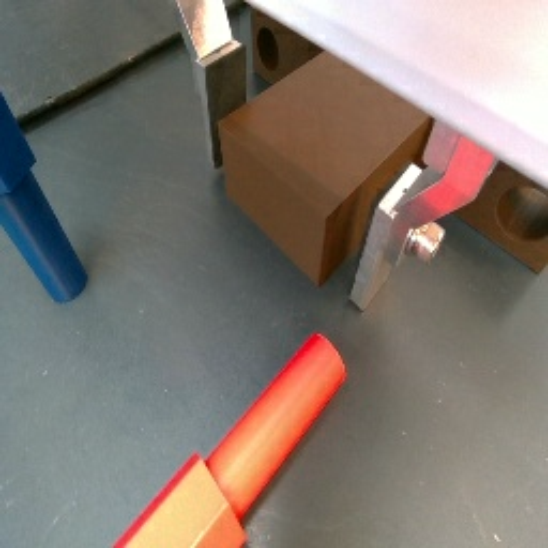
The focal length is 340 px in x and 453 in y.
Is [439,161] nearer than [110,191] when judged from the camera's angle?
Yes

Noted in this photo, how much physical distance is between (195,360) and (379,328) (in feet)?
0.227

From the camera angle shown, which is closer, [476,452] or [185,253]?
[476,452]

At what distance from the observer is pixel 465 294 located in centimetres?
13.3

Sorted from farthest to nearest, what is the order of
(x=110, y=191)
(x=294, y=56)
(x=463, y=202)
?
(x=294, y=56), (x=110, y=191), (x=463, y=202)

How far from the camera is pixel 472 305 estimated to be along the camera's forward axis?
0.131m

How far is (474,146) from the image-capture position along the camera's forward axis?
3.49 inches

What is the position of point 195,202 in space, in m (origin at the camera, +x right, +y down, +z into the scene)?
(-0.035, -0.027, 0.162)

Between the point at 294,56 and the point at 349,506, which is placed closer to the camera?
the point at 349,506

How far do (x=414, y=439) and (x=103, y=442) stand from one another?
0.330ft

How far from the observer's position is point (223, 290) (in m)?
0.136

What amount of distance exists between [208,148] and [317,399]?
0.110 metres

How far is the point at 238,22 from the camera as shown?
0.833 feet

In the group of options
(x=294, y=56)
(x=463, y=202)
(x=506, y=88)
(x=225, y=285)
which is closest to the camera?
(x=506, y=88)

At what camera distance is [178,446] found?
0.107m

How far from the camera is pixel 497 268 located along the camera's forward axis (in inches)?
5.48

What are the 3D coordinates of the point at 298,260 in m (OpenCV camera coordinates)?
(0.013, -0.005, 0.138)

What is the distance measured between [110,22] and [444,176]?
212mm

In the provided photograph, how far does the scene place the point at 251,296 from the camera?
5.32 inches

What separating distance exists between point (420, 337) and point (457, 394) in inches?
0.75

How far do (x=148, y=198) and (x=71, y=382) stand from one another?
0.073m

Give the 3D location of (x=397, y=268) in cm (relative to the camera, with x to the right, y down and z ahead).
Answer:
(5.4, -0.2, 14.0)

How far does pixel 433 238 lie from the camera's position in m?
0.114
